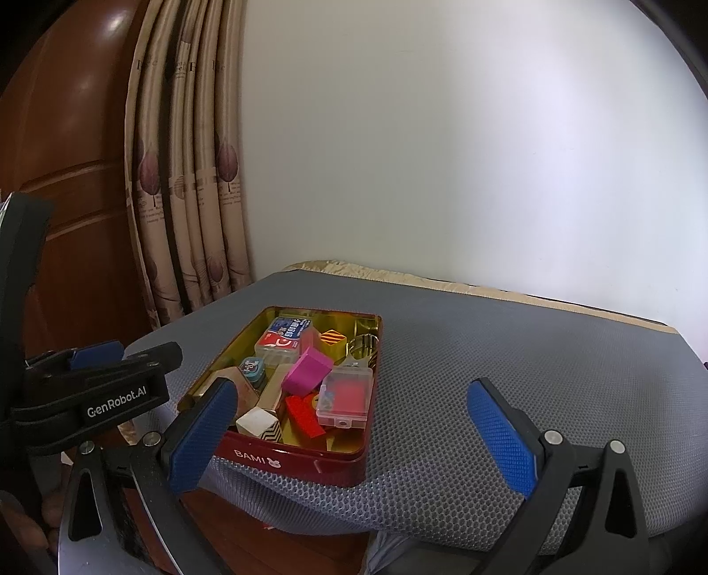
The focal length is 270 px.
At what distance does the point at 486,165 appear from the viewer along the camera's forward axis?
1.717 feet

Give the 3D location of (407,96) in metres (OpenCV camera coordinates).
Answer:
(0.132, -0.498, 0.524)

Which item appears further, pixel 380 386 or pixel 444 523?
pixel 380 386

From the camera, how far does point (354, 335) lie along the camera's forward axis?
1.340ft

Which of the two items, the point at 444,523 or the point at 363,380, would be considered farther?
the point at 363,380

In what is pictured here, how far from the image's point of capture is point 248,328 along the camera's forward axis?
351 millimetres

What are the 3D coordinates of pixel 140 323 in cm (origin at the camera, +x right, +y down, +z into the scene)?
(-66.9, 7.6, 66.1)

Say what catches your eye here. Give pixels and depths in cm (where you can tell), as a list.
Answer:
- small glass jar (365,344)
- white faceted block (259,423): 23.0 cm

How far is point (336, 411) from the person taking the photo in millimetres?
249

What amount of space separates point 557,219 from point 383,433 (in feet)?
1.98

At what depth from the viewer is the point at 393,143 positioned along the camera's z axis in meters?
0.59

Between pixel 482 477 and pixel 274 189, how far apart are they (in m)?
0.87

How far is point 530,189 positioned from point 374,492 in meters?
0.65

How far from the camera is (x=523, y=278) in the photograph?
589 millimetres

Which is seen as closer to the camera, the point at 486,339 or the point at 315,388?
the point at 315,388

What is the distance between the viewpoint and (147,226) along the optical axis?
23.31 inches

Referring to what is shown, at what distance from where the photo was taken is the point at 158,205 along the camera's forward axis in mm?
606

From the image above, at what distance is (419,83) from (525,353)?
2.088 feet
